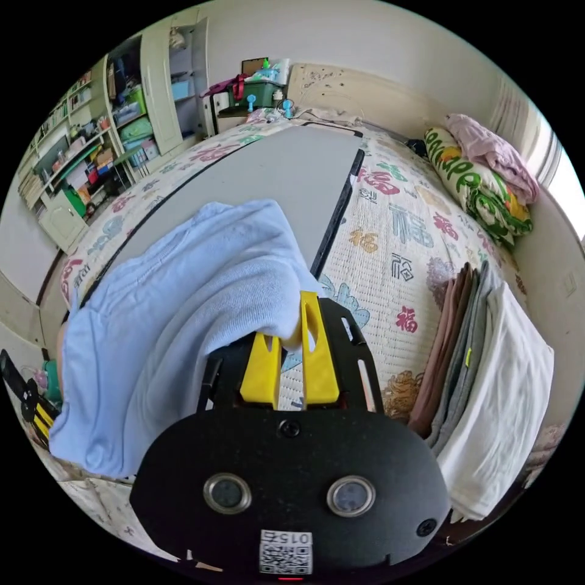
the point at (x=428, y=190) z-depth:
53.7 centimetres
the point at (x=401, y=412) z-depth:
19.8 centimetres
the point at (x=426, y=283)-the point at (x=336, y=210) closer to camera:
the point at (x=426, y=283)
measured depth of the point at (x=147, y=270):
26.1 centimetres
